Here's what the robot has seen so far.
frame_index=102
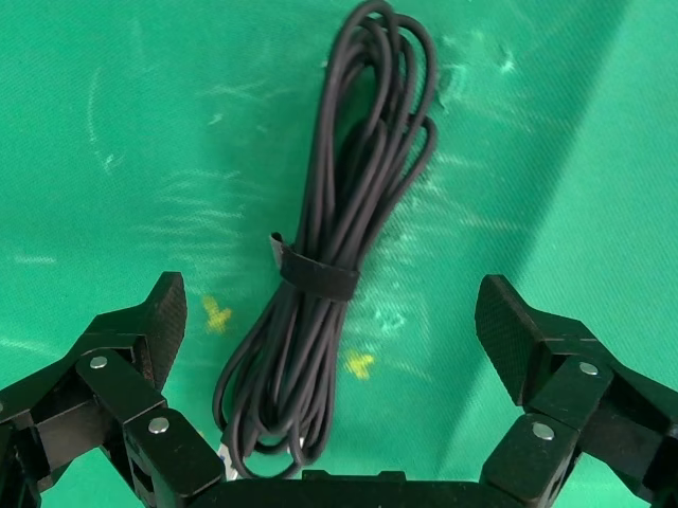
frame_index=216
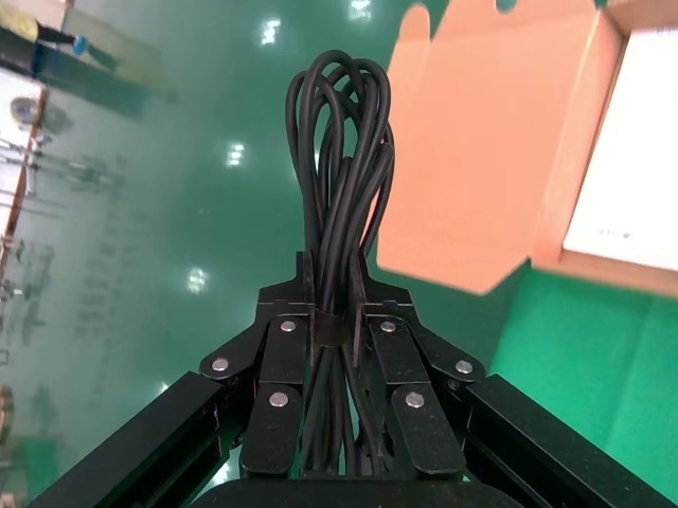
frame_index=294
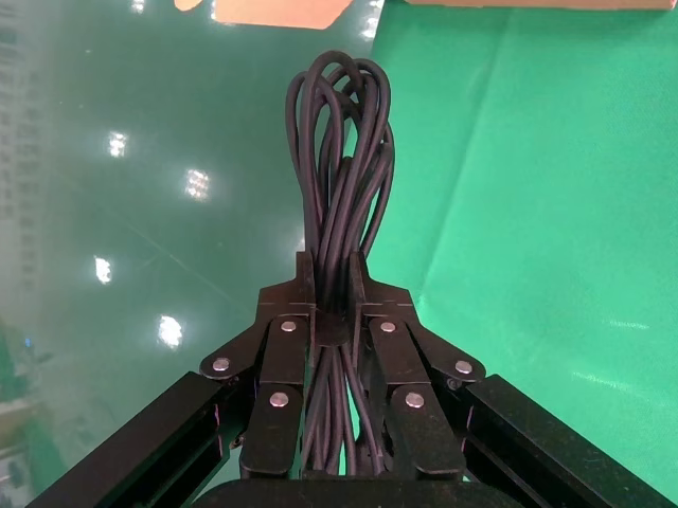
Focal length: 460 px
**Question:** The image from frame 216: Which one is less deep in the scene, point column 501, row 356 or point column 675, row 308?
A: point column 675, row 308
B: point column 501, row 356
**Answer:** A

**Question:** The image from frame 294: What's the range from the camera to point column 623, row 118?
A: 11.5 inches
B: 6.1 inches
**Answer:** A

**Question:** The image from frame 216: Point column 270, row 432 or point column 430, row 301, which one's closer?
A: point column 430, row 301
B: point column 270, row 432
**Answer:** B

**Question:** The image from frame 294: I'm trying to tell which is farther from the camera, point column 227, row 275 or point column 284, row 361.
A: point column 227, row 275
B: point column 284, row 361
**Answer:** A

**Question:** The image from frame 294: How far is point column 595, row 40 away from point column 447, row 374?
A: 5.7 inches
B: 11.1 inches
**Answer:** B

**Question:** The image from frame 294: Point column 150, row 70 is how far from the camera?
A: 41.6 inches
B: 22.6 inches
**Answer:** B

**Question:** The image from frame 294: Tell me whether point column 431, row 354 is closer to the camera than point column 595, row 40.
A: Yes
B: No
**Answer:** A

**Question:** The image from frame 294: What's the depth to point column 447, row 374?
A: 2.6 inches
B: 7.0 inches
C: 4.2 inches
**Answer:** C

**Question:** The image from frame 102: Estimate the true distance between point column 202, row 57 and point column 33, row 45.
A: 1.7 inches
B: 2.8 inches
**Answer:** B

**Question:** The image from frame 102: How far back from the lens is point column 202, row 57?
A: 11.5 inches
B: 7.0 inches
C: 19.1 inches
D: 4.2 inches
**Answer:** B

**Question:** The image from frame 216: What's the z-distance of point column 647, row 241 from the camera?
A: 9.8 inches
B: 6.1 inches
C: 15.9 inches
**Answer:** C

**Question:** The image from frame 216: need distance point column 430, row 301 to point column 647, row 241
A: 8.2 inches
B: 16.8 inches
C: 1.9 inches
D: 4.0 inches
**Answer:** A

